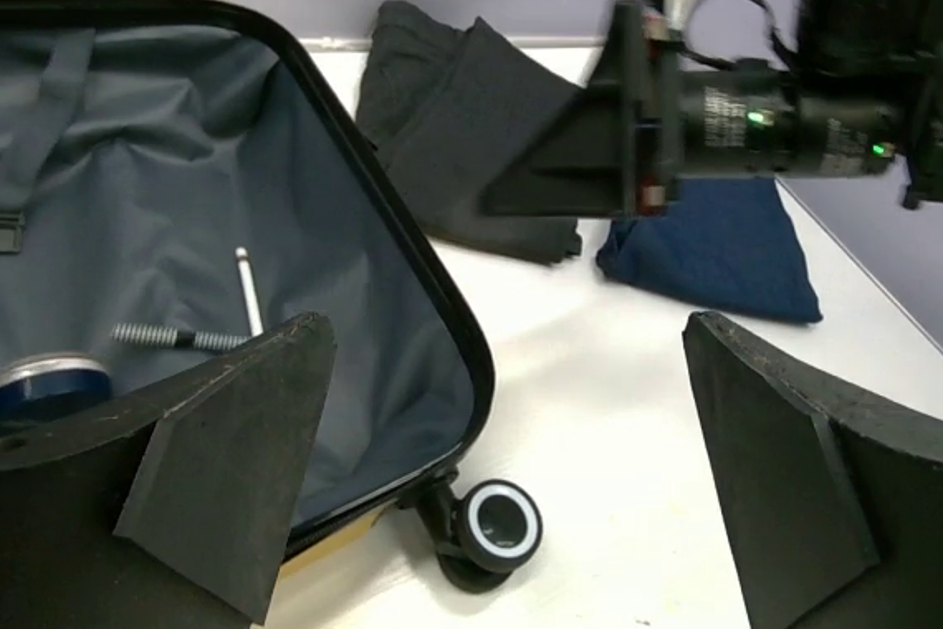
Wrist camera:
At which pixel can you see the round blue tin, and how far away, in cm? (37, 379), 37 cm
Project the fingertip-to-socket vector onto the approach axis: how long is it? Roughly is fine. I can't see the socket here.
